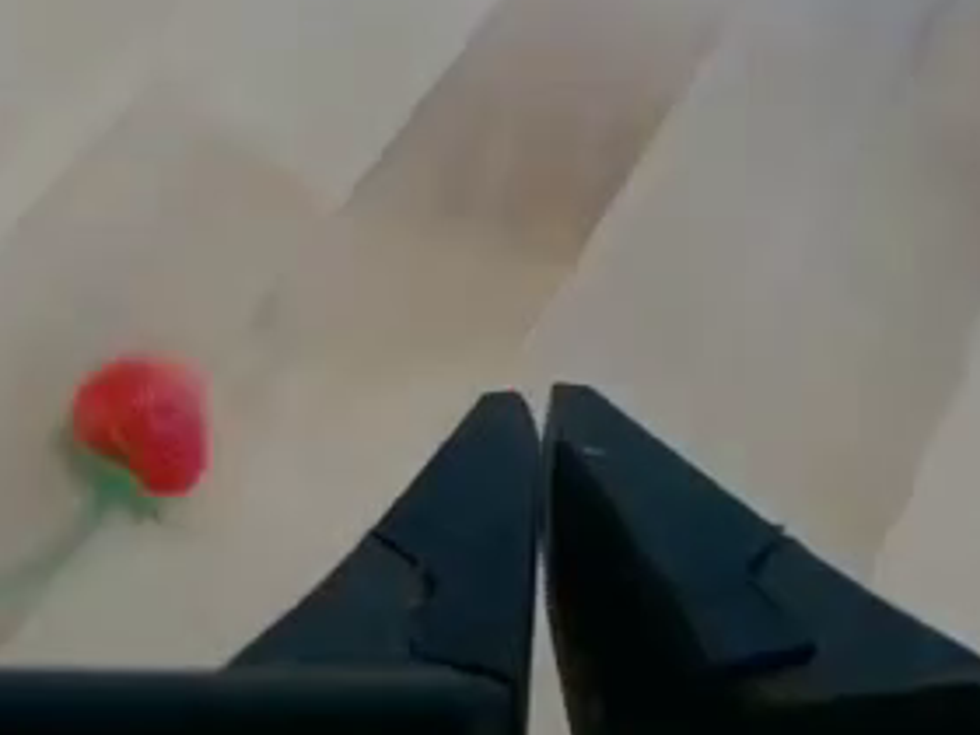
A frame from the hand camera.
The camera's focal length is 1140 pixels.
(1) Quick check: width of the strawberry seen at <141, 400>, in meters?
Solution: about 0.024 m
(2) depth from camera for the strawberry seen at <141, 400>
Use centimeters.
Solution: about 21.1 cm
